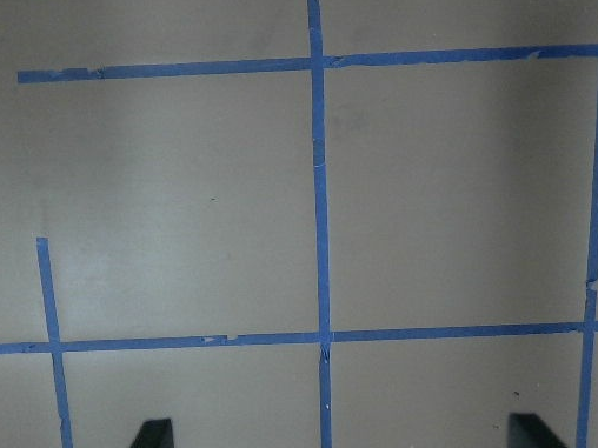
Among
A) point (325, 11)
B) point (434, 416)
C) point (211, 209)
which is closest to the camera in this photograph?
point (325, 11)

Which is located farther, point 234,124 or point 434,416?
point 434,416

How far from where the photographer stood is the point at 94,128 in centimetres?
46.3

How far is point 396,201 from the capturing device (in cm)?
47.2

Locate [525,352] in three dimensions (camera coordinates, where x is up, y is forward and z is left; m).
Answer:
(-0.116, 0.495, -0.205)

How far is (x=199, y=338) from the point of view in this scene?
49.5 centimetres

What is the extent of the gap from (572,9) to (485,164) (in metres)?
0.139

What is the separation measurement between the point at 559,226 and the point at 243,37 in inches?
12.35

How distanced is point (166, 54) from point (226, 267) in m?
0.186

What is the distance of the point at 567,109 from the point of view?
45.8 cm

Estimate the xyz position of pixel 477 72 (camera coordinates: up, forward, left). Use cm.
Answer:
(12.5, 45.3, -14.7)

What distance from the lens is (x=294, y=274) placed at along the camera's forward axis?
48.5 cm

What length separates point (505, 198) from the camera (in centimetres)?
47.1

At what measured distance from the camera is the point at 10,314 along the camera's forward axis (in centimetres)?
49.2

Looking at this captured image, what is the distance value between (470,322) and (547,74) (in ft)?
0.727

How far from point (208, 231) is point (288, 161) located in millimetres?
93

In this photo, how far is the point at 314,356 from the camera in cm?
49.8

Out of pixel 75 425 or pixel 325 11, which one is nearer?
pixel 325 11

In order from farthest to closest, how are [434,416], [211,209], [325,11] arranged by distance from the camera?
[434,416] > [211,209] > [325,11]

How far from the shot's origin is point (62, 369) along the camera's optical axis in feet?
1.645

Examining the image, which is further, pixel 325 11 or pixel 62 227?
pixel 62 227

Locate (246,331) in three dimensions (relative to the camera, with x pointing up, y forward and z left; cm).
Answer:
(-9.7, 49.4, 4.7)

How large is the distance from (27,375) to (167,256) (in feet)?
0.578
